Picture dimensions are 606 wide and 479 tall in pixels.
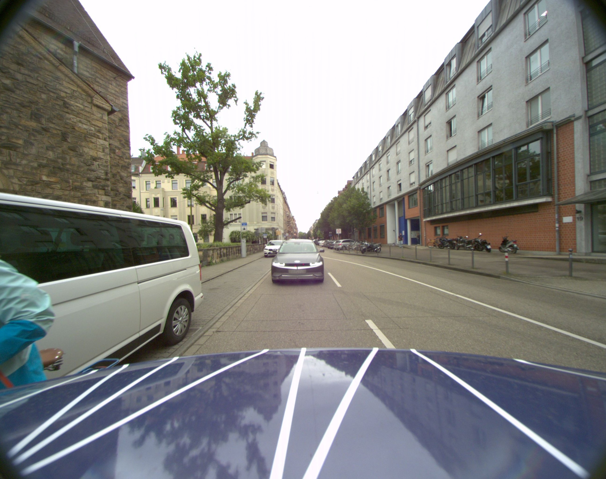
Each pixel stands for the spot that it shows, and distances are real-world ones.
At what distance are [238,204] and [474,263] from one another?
77.2 ft

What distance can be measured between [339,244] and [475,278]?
21.6 m

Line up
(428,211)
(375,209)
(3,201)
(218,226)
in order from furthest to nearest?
(375,209)
(218,226)
(428,211)
(3,201)

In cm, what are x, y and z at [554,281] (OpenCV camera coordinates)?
(841, 134, 716)

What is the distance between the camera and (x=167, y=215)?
42931 millimetres

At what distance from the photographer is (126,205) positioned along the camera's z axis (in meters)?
11.5

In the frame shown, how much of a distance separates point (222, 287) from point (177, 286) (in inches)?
186

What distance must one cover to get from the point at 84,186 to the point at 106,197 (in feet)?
2.26

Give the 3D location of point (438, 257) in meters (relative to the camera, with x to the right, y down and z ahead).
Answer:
(9.66, 1.11, 15.29)

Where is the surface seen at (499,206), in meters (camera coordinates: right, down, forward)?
(13.32, -2.39, 14.53)

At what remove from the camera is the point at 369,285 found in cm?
766

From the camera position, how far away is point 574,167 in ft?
36.3

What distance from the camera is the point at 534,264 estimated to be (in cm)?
1040

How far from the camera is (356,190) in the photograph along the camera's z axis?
3720cm

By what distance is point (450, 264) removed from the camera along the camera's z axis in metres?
11.5

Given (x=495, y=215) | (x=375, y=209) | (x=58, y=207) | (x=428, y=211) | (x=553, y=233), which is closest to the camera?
(x=58, y=207)

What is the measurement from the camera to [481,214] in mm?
16947

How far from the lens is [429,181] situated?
2220cm

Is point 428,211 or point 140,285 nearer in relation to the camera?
point 140,285

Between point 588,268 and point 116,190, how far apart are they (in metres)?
21.9

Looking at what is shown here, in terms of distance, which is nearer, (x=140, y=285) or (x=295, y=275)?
(x=140, y=285)

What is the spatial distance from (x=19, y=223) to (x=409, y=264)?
612 inches

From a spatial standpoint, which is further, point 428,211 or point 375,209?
point 375,209
